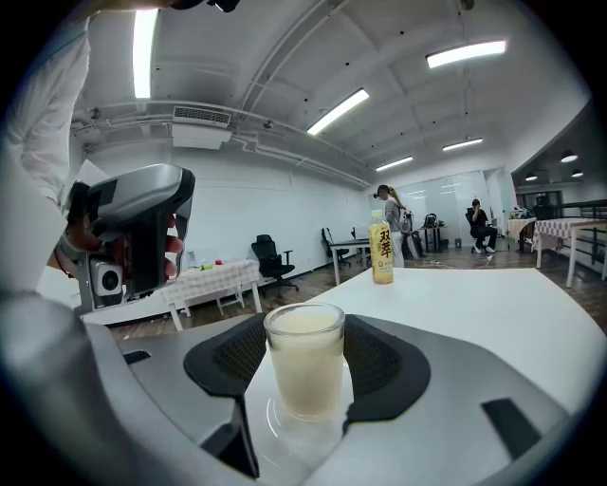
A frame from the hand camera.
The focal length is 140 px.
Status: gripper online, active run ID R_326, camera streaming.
I'm checking: the surface at (257, 159) further than 200 centimetres from the camera? Write 1 for yes and 0 for no. 1
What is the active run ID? The active run ID is R_326.
distance from camera to the surface at (279, 192)? 324 centimetres
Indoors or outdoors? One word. Indoors
Work out whether the surface at (371, 277) or the yellow bottle near (383, 250) is the more distant one. the surface at (371, 277)
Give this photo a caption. A gripper's jaws surround a small glass of pale liquid in a bright, white-walled room.
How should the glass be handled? Grip it gently and keep it upright so the liquid inside doesn't spill.
How far back from the lens is the surface at (357, 122)? 295 centimetres
